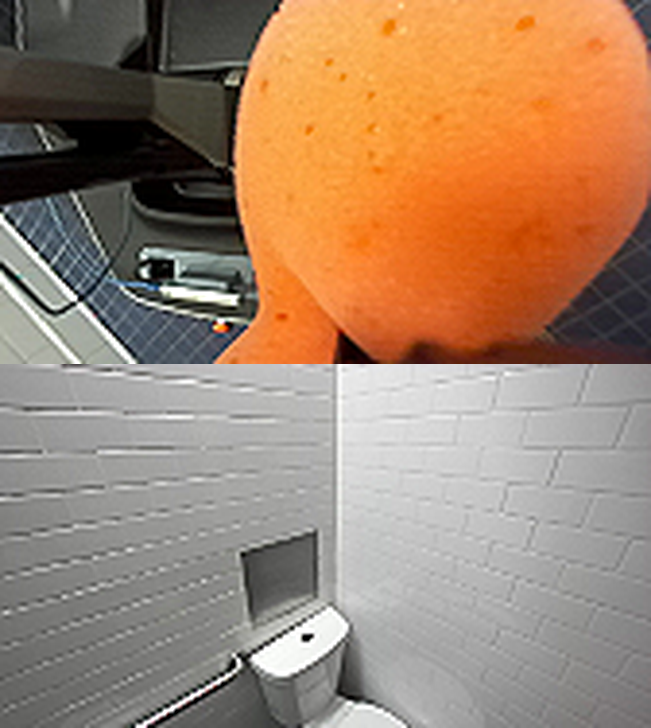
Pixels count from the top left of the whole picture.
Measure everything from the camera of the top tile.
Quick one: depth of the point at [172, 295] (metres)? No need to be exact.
0.43 metres.
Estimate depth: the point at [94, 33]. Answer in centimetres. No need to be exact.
45 centimetres.
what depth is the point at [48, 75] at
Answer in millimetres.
160 millimetres.
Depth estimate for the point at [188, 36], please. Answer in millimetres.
450 millimetres.
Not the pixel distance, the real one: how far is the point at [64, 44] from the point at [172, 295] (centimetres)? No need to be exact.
38 centimetres.
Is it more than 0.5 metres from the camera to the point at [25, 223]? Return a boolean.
True
